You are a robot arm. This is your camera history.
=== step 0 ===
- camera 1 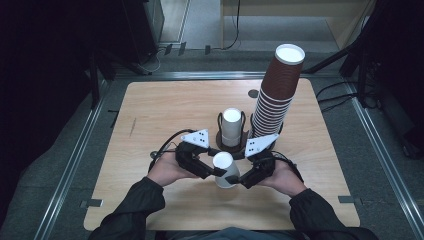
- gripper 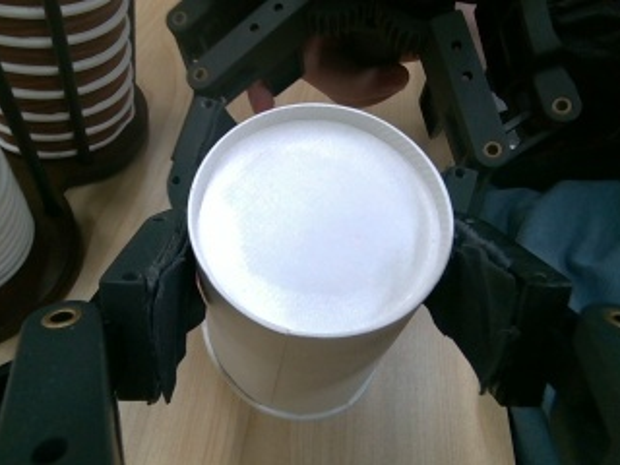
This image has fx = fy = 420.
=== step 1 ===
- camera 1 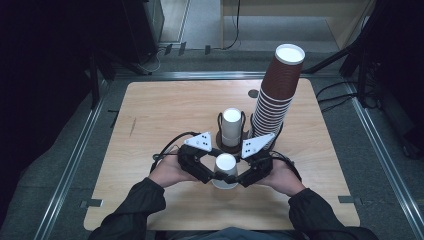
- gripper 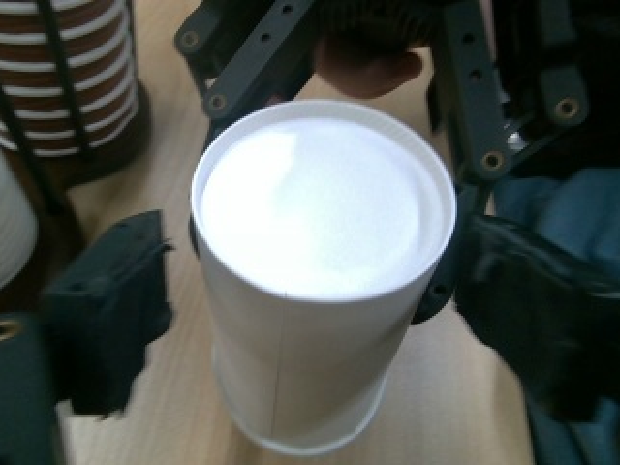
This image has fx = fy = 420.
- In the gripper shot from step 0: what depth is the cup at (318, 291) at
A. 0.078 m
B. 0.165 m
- A.
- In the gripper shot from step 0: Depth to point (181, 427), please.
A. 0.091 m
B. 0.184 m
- B.
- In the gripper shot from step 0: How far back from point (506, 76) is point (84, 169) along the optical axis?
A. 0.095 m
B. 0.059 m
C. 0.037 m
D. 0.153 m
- A.
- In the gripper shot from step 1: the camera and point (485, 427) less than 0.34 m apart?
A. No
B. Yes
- B.
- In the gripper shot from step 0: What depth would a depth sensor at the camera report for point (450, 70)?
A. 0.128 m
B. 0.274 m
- A.
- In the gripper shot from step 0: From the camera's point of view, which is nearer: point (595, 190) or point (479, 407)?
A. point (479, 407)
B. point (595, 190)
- A.
